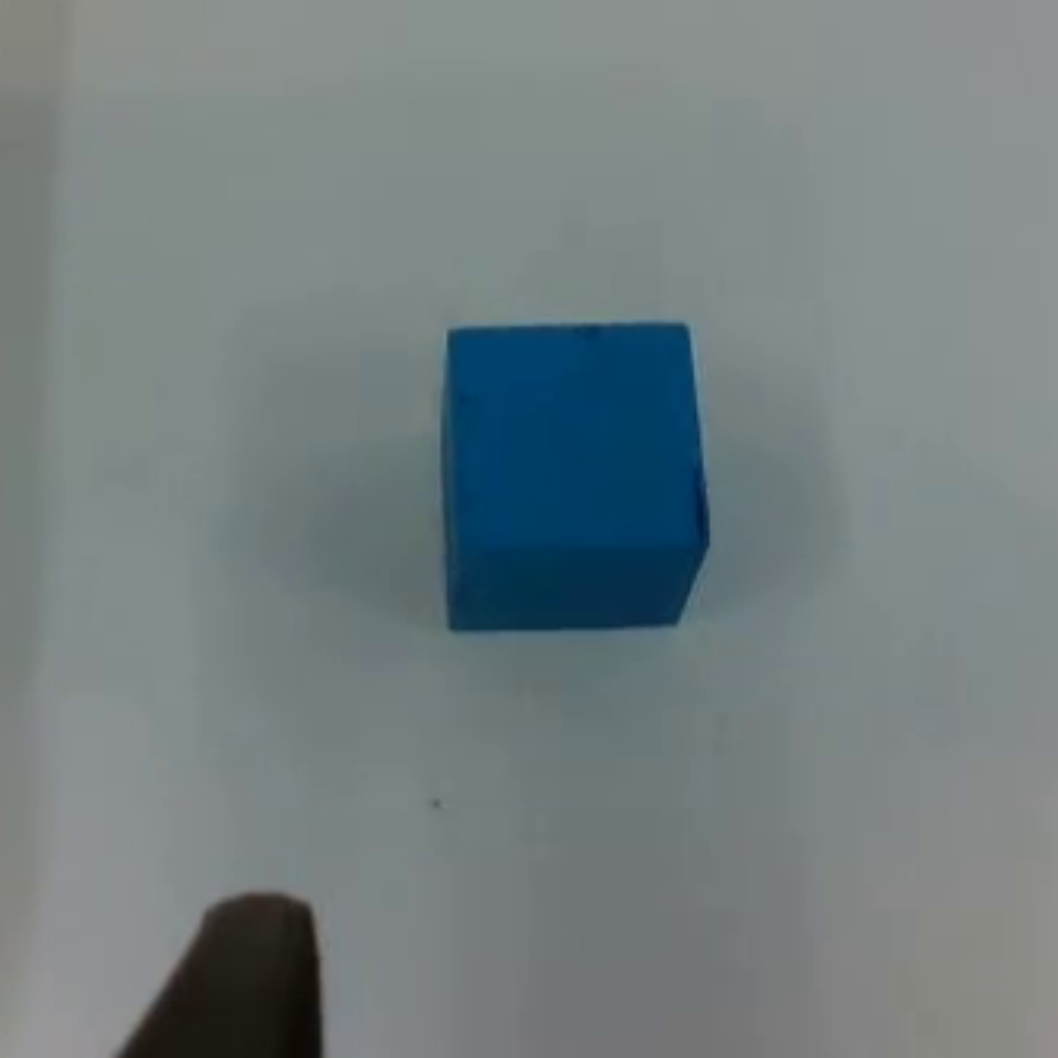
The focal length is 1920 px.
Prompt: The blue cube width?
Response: Approximately 51 mm

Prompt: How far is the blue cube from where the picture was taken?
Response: Approximately 376 mm

